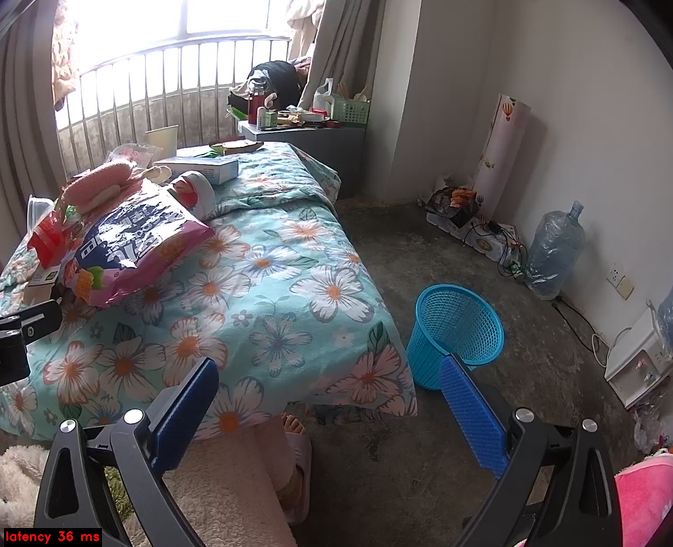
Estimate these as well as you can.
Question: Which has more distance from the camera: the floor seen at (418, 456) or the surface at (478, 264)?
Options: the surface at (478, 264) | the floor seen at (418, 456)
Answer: the surface at (478, 264)

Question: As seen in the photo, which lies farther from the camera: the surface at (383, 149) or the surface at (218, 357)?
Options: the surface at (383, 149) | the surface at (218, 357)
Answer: the surface at (383, 149)

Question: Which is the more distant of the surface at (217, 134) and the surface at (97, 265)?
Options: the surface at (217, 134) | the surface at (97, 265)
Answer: the surface at (217, 134)

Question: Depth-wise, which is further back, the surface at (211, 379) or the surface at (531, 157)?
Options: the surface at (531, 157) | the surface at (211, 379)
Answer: the surface at (531, 157)

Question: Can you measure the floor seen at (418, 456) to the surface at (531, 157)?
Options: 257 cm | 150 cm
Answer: 150 cm

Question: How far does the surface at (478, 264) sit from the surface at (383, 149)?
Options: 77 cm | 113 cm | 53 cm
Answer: 77 cm

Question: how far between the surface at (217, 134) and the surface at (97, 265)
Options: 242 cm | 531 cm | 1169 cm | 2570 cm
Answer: 242 cm

